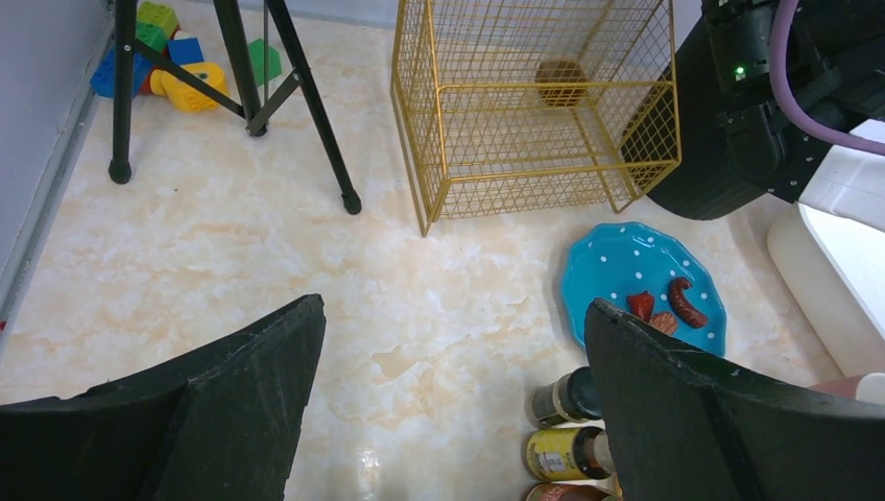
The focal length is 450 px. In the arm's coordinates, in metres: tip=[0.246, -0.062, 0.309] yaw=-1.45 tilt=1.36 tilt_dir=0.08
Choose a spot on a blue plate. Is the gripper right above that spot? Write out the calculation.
Blue plate: at (628, 258)
Where the gripper would land: (384, 422)
Gap right in the picture: about 0.272 m
Gap up in the picture: about 0.187 m
Picture right, in the arm's axes = (cos(yaw), sin(yaw)) = (cos(-1.45), sin(-1.45)) = (0.121, -0.993)
Picture up, in the arm's axes = (-sin(yaw), cos(yaw)) = (0.993, 0.121)
Move = gap right * picture right + gap up * picture up = 0.272 * (0.121, -0.993) + 0.187 * (0.993, 0.121) = (0.219, -0.247) m
Goal = tip + move = (0.246, -0.062) + (0.219, -0.247) = (0.465, -0.309) m
Distance to move = sqrt(0.219^2 + (-0.247)^2) = 0.330 m
Lined up (within 0.02 m)? 0.330 >= 0.02, so no
